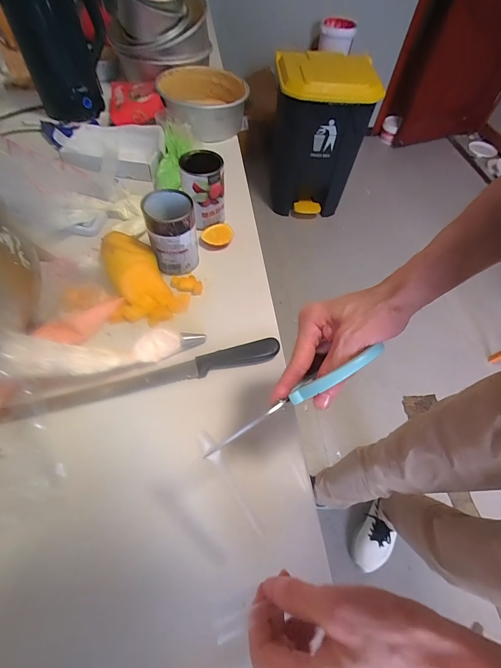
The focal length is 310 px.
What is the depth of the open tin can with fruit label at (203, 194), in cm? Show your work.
Edge pixels: (198, 149), (206, 228)
Real size: about 14.0 cm
Apparent size = sqrt((206 - 198)^2 + (228 - 149)^2) = 79 px
Distance = focal length * real size / apparent size = 310 * 14.0 / 79 = 54.9 cm
